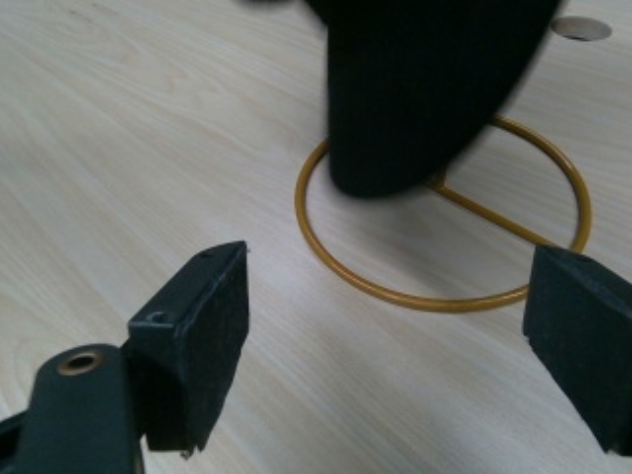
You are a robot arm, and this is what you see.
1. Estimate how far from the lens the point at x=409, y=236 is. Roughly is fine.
About 222 millimetres
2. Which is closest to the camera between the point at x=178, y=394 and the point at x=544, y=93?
The point at x=178, y=394
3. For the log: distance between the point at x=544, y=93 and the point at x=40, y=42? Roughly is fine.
About 458 millimetres
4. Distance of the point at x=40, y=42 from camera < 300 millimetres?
No
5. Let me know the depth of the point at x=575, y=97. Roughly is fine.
About 292 millimetres
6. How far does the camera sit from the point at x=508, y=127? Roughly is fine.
About 275 millimetres
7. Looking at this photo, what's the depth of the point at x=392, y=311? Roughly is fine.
About 194 millimetres
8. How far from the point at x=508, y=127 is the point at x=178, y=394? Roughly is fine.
About 272 millimetres
